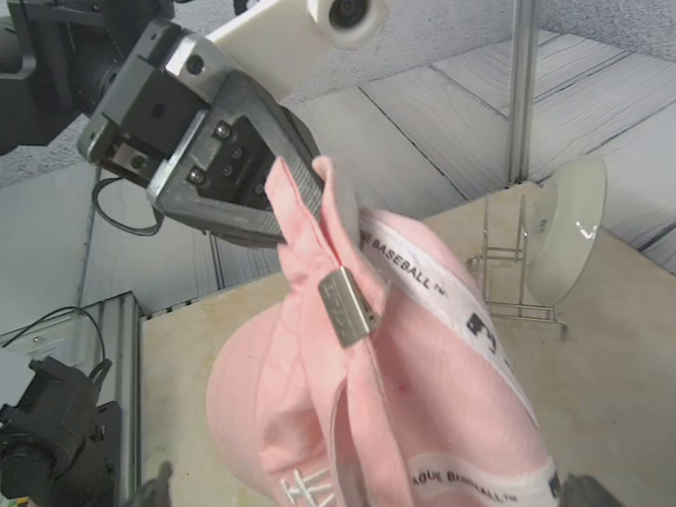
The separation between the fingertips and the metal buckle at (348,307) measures 6.2 cm.
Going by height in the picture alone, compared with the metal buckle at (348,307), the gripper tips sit lower.
